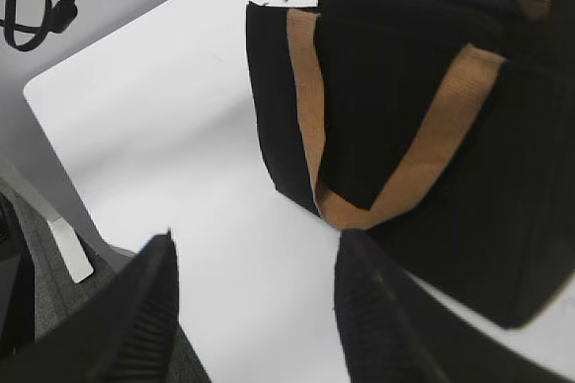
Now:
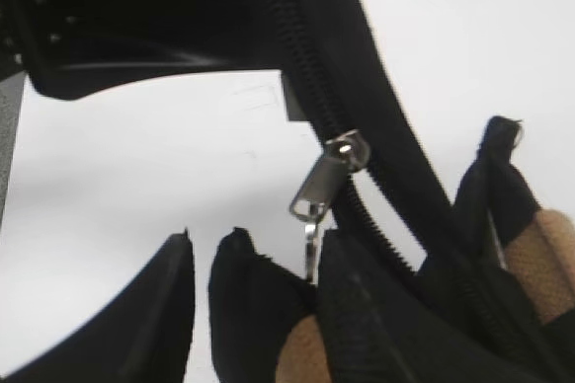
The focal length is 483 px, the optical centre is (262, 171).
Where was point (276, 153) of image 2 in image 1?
[242, 95]
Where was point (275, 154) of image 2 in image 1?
[241, 96]
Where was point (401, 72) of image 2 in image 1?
hidden
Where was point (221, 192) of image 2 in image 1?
[218, 125]
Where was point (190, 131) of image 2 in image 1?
[181, 107]
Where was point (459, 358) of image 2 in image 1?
on the gripper
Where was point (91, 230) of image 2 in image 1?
[144, 176]
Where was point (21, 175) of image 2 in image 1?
[76, 172]
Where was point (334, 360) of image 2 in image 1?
on the gripper
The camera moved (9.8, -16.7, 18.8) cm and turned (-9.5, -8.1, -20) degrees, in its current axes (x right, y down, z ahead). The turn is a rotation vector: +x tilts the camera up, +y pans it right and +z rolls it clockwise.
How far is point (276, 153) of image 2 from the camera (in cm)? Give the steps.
In image 1: (242, 95)
Lens distortion: small
With the camera's turn undone = (242, 95) rotated by (9.5, 8.1, 20) degrees = (353, 20)
Shift in y = 20 - 153 = -133 px
Pixels from centre = 20 - 171 = -151 px
Depth = (focal length * move down - pixels from centre * move ahead) / shift = (483 * (-16.7) - (-151) * 18.8) / (-133) = (-8066.1 - (-2838.8)) / (-133) = -5227.3 / (-133) = 39.3 cm
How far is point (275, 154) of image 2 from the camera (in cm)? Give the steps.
In image 1: (241, 96)
Lens distortion: small
With the camera's turn undone = (241, 96) rotated by (9.5, 8.1, 20) degrees = (351, 21)
Shift in y = 21 - 154 = -133 px
Pixels from centre = 21 - 171 = -150 px
Depth = (focal length * move down - pixels from centre * move ahead) / shift = (483 * (-16.7) - (-150) * 18.8) / (-133) = (-8066.1 - (-2820)) / (-133) = -5246.1 / (-133) = 39.4 cm
